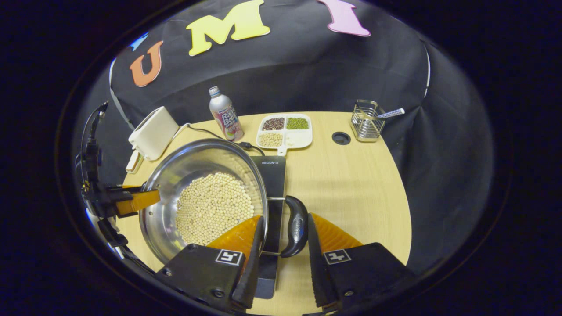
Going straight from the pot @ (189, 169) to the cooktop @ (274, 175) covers 0.178 meters.
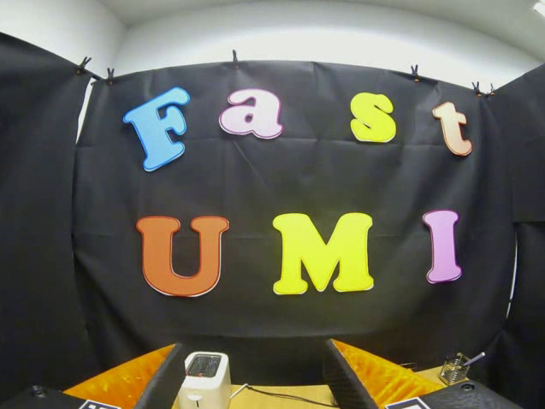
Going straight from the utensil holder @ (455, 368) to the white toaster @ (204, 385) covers 0.699 meters.
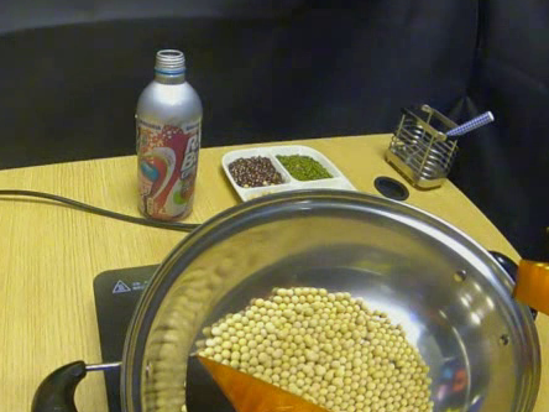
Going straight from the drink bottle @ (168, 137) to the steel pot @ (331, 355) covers 0.231 meters.
